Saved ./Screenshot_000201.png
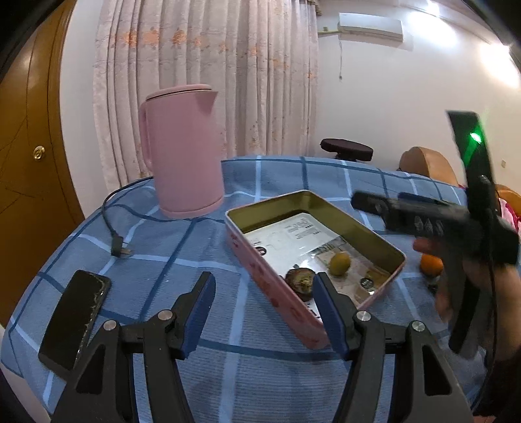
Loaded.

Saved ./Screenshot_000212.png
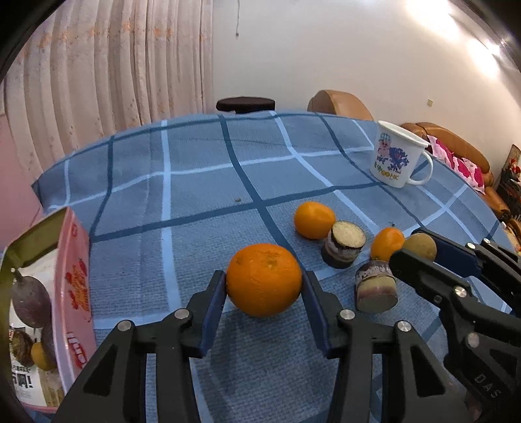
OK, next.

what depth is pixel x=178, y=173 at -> around 26.5 centimeters
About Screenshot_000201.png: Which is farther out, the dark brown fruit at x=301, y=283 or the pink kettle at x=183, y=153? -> the pink kettle
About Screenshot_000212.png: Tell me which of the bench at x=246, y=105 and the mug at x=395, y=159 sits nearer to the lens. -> the mug
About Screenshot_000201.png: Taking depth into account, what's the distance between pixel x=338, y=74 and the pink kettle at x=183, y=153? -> around 266.7 centimeters
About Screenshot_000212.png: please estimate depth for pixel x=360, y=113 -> around 108.2 centimeters
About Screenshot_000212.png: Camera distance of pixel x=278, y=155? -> around 31.8 centimeters
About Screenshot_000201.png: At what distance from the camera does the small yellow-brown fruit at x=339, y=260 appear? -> around 22.6 centimeters
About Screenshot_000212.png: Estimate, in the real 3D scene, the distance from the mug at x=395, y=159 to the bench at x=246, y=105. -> around 182.1 centimeters
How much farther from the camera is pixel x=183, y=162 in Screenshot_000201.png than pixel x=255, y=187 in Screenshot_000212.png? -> 4.5 centimeters
